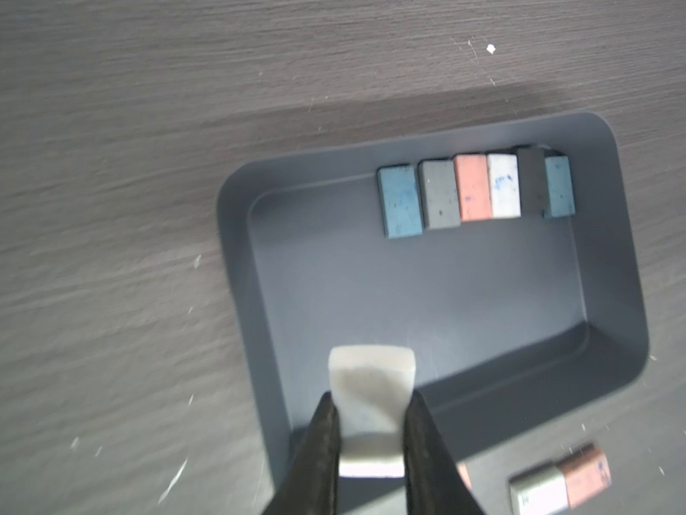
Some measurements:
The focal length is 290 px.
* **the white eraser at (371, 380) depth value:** 81 millimetres
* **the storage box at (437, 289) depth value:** 209 millimetres
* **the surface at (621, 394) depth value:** 242 millimetres
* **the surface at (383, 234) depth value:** 201 millimetres
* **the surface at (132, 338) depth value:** 181 millimetres
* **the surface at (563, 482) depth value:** 220 millimetres
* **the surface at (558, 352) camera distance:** 224 millimetres
